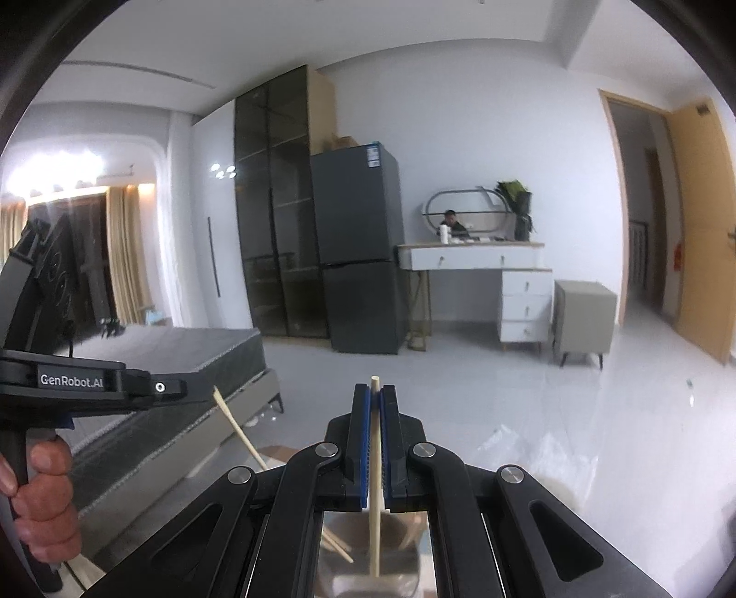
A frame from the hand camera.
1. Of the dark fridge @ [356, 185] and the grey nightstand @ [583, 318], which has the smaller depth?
the grey nightstand
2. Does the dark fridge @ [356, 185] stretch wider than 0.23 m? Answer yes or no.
yes
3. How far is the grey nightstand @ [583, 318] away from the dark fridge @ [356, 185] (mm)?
1578 mm
